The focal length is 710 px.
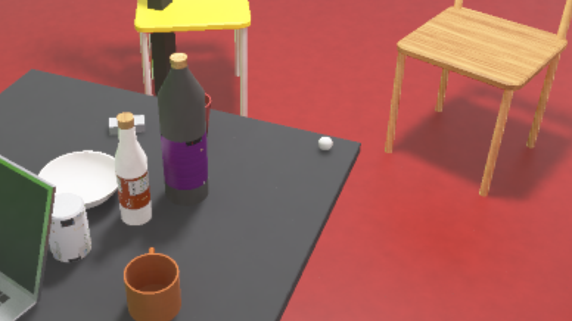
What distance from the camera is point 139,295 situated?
1.11 meters

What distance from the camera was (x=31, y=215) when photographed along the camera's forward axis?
1132 millimetres

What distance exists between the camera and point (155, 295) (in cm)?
111.1

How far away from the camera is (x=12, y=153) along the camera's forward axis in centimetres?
150.4

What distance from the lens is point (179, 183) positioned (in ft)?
4.45

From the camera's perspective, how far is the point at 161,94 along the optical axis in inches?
49.72

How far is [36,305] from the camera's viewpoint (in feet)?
3.82

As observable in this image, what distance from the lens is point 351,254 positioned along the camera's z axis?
2.33 meters

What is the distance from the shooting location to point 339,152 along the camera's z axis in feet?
5.09
